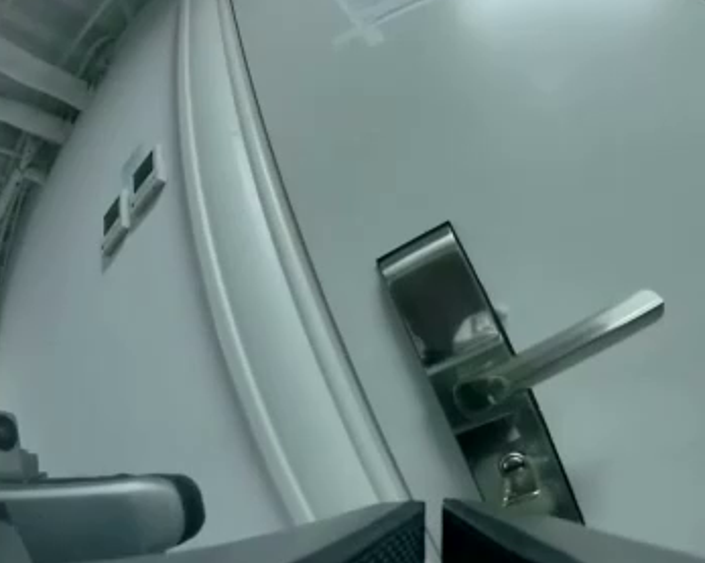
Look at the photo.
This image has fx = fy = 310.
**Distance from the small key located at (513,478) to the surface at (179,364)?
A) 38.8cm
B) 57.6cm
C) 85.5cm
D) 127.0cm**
A

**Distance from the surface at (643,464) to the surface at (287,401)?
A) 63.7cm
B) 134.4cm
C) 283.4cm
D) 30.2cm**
D

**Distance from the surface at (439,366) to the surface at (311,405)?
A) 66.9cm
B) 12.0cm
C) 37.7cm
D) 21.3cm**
B

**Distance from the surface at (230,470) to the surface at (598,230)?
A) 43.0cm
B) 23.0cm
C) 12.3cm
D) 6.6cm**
A

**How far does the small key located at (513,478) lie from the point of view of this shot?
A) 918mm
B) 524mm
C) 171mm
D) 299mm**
C

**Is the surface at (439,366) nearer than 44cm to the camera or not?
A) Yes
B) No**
A

